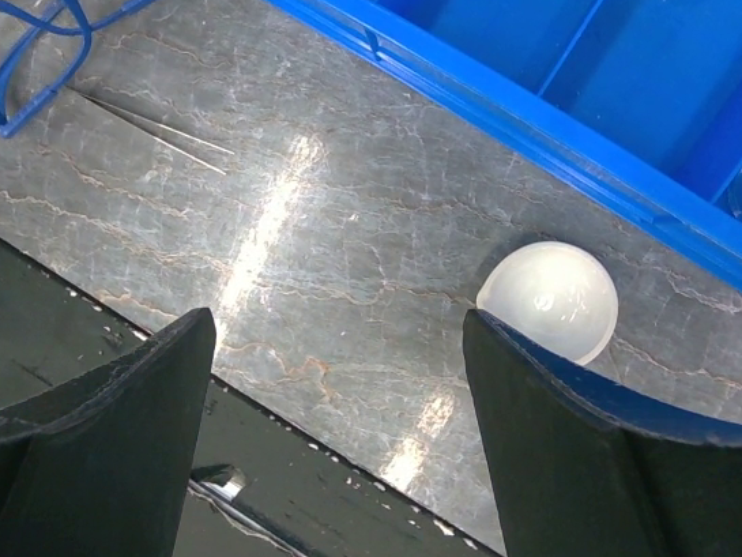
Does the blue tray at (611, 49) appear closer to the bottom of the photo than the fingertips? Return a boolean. False
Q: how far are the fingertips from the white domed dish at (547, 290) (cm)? 16.0
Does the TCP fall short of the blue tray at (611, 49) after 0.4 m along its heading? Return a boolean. False
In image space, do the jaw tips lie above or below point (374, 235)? Below
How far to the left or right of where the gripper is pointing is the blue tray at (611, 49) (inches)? right 5.5
